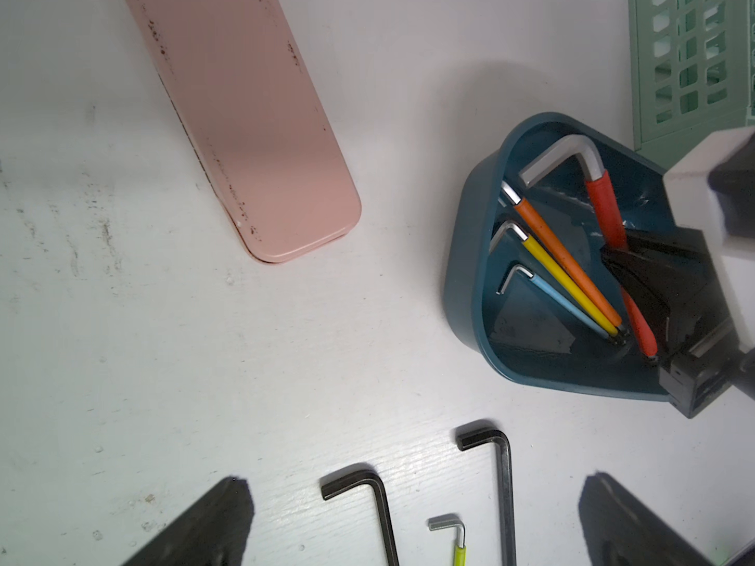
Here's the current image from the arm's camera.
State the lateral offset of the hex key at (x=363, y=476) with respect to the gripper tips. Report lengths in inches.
Left by 1.5in.

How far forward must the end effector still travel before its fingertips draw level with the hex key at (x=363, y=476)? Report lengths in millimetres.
103mm.

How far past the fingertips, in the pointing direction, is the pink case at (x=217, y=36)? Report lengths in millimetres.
152mm.

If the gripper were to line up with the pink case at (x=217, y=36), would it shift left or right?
Left.

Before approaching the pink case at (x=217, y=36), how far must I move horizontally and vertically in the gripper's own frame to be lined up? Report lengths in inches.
Left by 4.0in, then up by 4.6in.

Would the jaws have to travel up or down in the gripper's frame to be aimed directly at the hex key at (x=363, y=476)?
Down.

